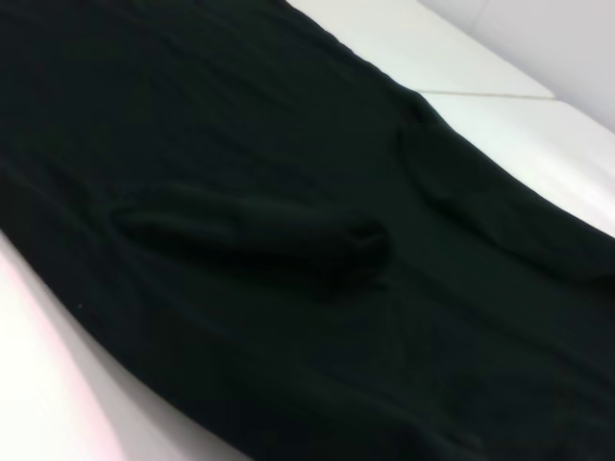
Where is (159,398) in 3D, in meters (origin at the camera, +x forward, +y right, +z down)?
(0.238, -0.057, 0.067)

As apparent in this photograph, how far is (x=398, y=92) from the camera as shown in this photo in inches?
24.35

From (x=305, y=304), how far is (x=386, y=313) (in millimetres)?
51

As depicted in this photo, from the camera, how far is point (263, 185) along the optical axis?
1.267 ft

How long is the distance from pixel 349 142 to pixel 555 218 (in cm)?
18.6

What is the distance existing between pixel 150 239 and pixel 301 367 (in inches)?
3.93

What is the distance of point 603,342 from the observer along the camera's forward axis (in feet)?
1.30

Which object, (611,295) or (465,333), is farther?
(611,295)

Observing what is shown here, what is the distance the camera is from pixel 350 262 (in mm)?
338

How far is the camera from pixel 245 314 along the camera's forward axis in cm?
28.6

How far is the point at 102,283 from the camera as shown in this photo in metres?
0.27

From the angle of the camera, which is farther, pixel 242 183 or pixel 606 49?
pixel 606 49

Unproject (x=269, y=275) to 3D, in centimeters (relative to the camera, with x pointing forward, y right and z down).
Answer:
(31.4, -1.7, 2.3)

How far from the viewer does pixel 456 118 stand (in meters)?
0.65

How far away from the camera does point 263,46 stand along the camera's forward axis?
592 millimetres

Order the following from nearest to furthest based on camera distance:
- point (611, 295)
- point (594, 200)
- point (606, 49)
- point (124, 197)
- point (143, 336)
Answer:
point (143, 336) → point (124, 197) → point (611, 295) → point (594, 200) → point (606, 49)

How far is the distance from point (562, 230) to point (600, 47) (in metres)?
0.54

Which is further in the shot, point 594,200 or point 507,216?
point 594,200

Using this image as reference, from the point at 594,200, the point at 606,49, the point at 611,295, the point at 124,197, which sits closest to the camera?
the point at 124,197

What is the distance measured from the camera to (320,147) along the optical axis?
1.518 feet

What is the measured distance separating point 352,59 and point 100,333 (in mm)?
495

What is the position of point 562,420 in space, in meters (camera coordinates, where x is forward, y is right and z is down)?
(0.315, 0.139, 0.100)

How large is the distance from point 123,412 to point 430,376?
6.09 inches
